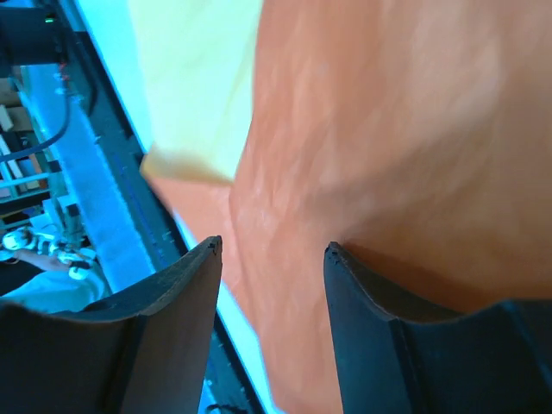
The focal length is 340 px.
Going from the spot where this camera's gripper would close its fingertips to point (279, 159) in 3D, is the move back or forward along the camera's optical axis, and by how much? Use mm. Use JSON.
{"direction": "forward", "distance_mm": 36}

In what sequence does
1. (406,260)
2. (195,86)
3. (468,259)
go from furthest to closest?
(195,86) → (406,260) → (468,259)

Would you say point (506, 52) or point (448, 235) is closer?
point (506, 52)

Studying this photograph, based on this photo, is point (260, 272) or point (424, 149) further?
point (260, 272)

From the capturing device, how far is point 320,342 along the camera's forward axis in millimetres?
212

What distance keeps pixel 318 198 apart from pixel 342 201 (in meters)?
0.016

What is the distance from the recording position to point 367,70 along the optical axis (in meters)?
0.128

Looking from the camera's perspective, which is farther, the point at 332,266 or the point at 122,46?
the point at 122,46

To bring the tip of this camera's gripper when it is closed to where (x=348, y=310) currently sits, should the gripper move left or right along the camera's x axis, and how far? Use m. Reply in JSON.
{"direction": "right", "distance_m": 0.023}

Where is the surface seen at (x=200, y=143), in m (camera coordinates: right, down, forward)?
(-0.056, -0.046, 0.246)

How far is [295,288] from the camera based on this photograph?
0.214m

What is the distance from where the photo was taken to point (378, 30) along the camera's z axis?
0.396ft

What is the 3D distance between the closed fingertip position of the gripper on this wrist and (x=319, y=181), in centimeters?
4.2

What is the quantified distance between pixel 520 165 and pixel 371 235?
65 mm

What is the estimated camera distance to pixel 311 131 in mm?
161

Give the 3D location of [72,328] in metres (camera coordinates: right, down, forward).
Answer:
(-0.026, 0.016, 0.043)

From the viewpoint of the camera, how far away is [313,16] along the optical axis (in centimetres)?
14.0

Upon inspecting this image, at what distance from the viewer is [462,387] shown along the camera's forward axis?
0.045 meters

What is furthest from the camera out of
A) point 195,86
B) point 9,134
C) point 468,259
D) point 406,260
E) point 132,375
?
point 9,134

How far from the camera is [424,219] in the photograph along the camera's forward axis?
13.0cm

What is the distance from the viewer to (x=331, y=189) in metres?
0.163

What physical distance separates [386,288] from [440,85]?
70 mm

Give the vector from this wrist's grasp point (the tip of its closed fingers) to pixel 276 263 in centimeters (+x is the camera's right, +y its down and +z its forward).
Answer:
(0.2, 1.9, 7.1)

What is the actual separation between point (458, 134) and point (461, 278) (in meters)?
0.053

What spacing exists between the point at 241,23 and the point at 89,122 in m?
0.372

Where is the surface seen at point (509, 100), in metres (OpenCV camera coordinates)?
(0.068, -0.031, 0.098)

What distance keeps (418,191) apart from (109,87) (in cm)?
37.1
